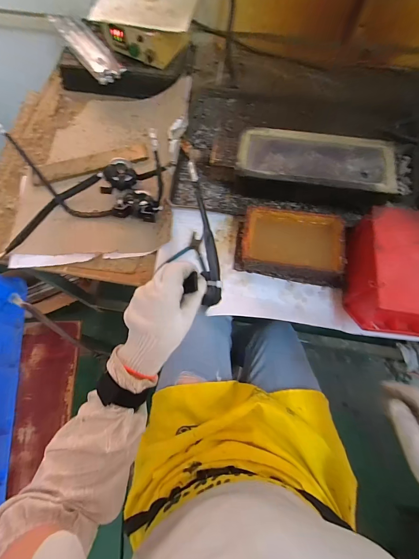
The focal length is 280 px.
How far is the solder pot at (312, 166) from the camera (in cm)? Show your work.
Edge pixels: (237, 154), (410, 171)
Physical size ~ 40.1 cm
Apparent size = sqrt((410 - 237)**2 + (171 - 154)**2) = 174 px
Distance from the camera = focal length * physical size / apparent size = 280 * 40.1 / 174 = 64.5 cm
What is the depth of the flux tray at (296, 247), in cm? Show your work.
Edge pixels: (236, 239), (345, 252)
Physical size ~ 23.2 cm
Apparent size = sqrt((345 - 236)**2 + (252 - 239)**2) = 110 px
Distance from the camera = focal length * physical size / apparent size = 280 * 23.2 / 110 = 59.1 cm
